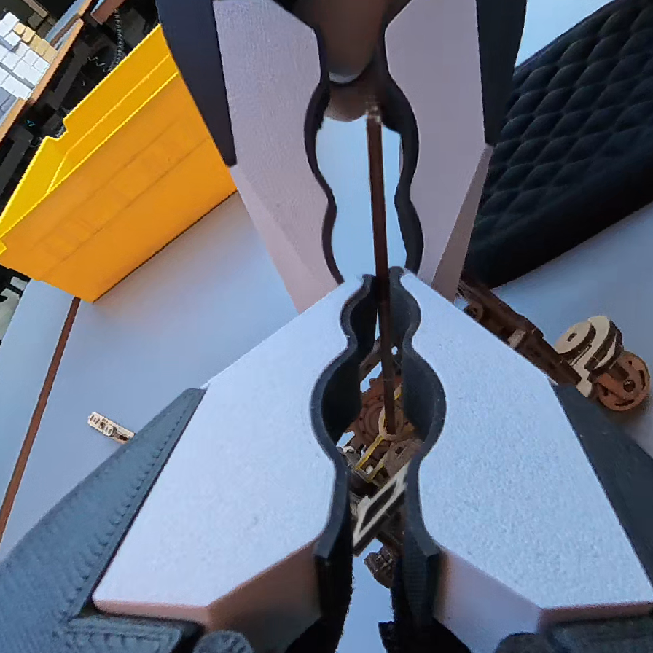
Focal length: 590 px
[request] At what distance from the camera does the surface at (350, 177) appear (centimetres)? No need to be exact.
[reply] 41 cm.
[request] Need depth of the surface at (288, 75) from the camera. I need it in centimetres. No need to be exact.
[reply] 15 cm.
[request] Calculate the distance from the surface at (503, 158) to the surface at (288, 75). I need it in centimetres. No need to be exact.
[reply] 16 cm.
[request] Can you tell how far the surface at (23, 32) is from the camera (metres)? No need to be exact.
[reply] 3.33 m.
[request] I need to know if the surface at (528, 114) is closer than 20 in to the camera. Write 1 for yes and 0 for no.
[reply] 1
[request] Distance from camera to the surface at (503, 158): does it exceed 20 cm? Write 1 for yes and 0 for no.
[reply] 1
